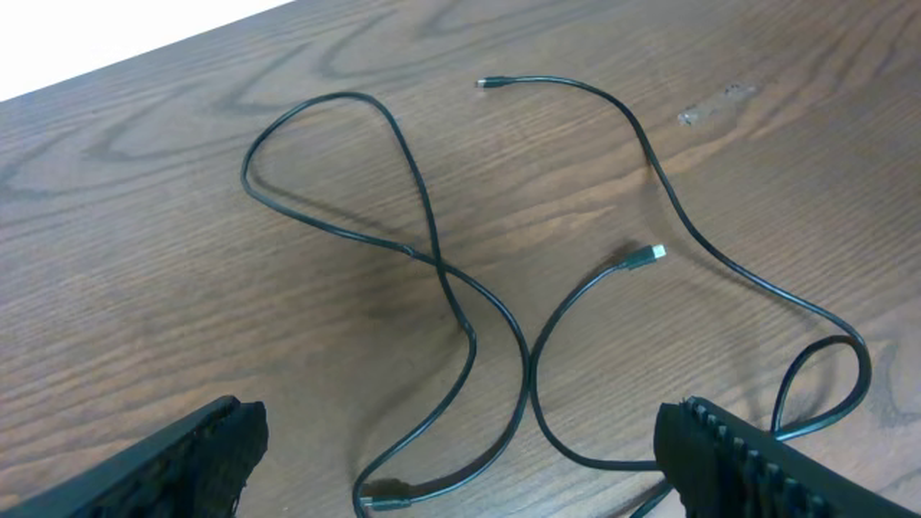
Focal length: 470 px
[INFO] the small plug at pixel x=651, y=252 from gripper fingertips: 26cm
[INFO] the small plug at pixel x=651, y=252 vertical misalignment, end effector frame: 7cm down
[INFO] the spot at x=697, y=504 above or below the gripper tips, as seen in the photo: below
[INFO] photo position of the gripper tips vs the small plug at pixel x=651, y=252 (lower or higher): lower
